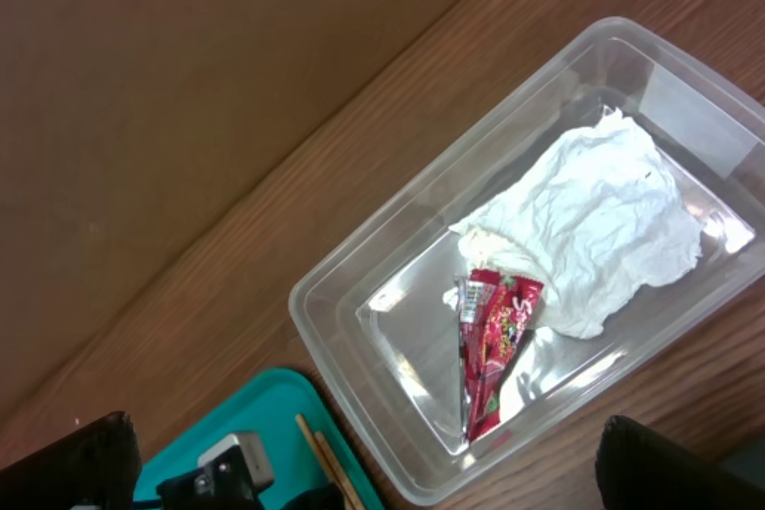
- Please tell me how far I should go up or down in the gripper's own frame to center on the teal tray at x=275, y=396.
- 9.9 inches down.
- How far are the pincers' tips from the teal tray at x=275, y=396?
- About 16.2 inches.
